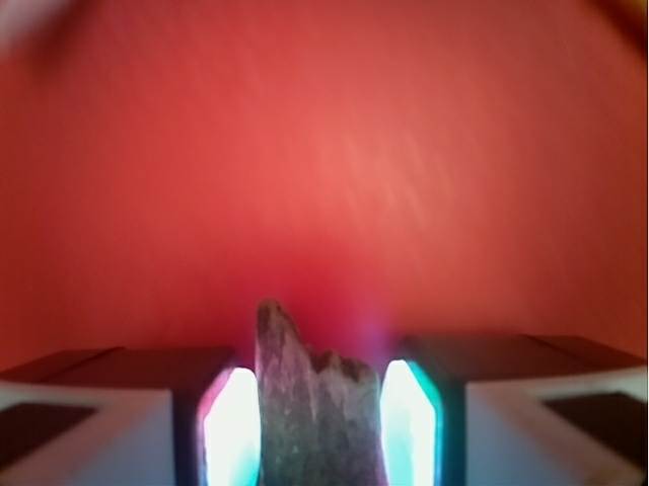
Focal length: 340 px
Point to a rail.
No rail in view, so I can't say.

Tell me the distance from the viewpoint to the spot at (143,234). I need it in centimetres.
8.5 cm

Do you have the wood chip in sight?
yep

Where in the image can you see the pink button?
I don't see a pink button.

